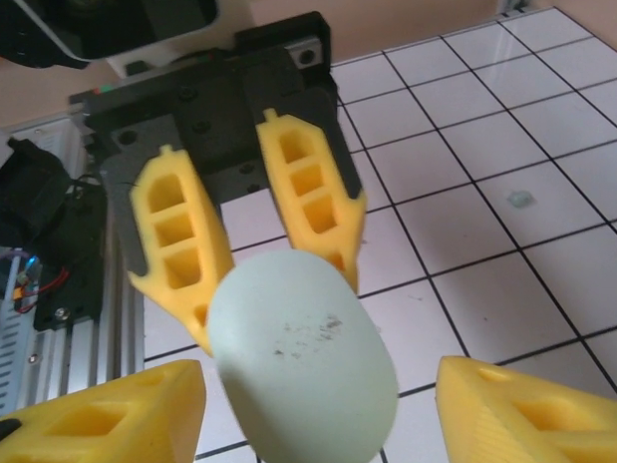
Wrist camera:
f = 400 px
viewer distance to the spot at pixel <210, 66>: 13.4 cm
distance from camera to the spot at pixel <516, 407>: 6.7 cm
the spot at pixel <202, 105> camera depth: 13.6 cm
